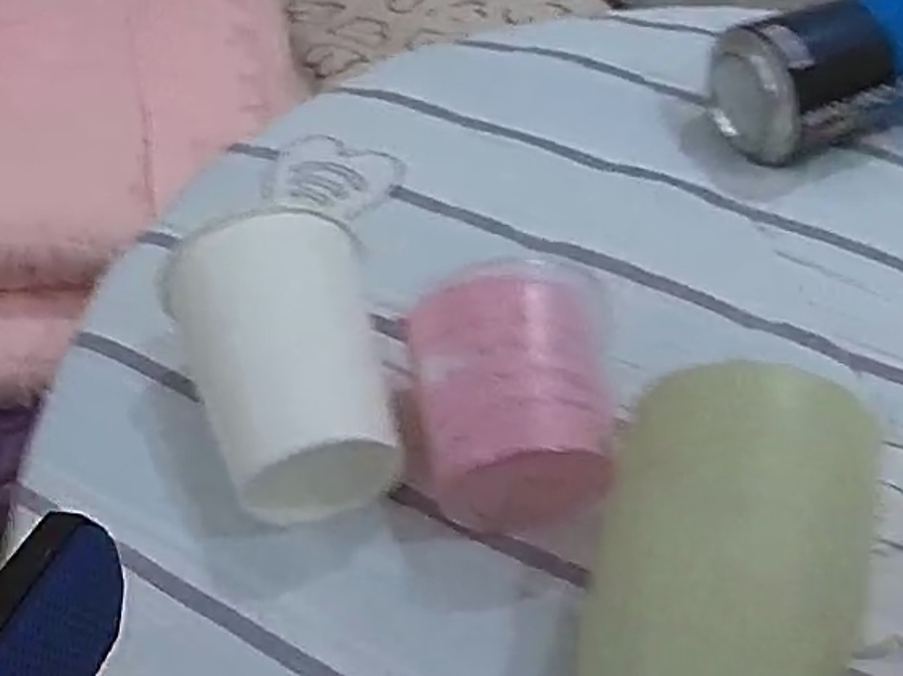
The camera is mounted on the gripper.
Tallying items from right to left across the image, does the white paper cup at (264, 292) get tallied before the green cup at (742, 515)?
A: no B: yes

A

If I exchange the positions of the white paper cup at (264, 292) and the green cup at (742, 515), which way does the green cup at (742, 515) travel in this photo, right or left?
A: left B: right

A

